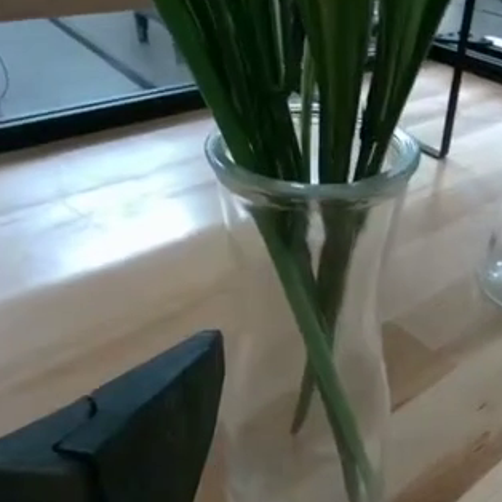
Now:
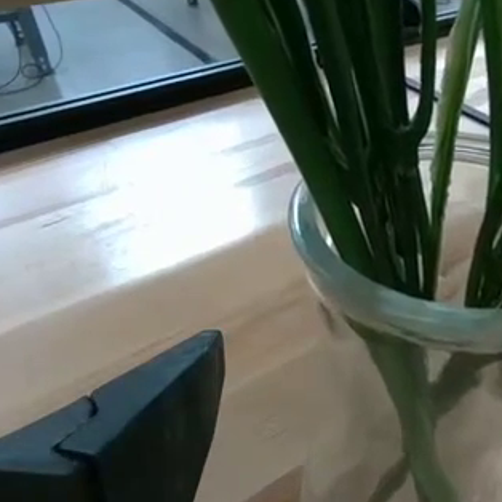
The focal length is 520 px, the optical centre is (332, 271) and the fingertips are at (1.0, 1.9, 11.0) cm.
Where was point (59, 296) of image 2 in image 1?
[13, 285]
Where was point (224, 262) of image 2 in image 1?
[162, 259]
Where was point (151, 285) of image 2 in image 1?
[96, 276]
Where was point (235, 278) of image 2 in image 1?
[172, 272]
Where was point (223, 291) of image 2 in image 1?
[160, 282]
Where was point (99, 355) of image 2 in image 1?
[49, 333]
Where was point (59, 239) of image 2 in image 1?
[12, 237]
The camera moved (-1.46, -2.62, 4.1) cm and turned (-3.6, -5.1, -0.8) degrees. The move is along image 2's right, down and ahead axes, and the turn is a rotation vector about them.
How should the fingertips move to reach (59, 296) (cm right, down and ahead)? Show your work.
Match in image 1: (13, 285)
Lens distortion: small
With the camera's turn undone = (13, 285) rotated by (3.6, 5.1, 0.8) degrees = (73, 248)
Disparity in y = 248 - 296 = -48 px
Pixels from centre = 248 - 271 = -23 px
Depth = (focal length * move down - pixels from centre * move ahead) / disparity = (520 * (-2.62) - (-23) * 4.1) / (-48) = (-1362.4 - (-94.3)) / (-48) = -1268.1 / (-48) = 26.4 cm
Right of the camera = (x - centre x) * depth / focal length = (59 - 332) * 26.4 / 520 = -13.9 cm
Down from the camera = (y - centre y) * depth / focal length = (296 - 271) * 26.4 / 520 = 1.3 cm
Offset = (right, down, depth) - fingertips = (-13.9, 1.3, 26.4) - (1.0, 1.9, 11.0) = (-14.9, -0.6, 15.4) cm
Would the fingertips close on that exact spot? no
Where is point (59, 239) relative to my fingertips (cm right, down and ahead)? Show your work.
Match in image 1: (12, 237)
Lens distortion: small
With the camera's turn undone = (12, 237) rotated by (3.6, 5.1, 0.8) degrees = (72, 202)
Disparity in y = 202 - 239 = -37 px
Pixels from centre = 202 - 271 = -69 px
Depth = (focal length * move down - pixels from centre * move ahead) / disparity = (520 * (-2.62) - (-69) * 4.1) / (-37) = (-1362.4 - (-282.9)) / (-37) = -1079.5 / (-37) = 29.2 cm
Right of the camera ~ -15.5 cm
Down from the camera ~ -1.8 cm
Offset = (right, down, depth) - fingertips = (-15.5, -1.8, 29.2) - (1.0, 1.9, 11.0) = (-16.5, -3.7, 18.2) cm
Would the fingertips close on that exact spot? no
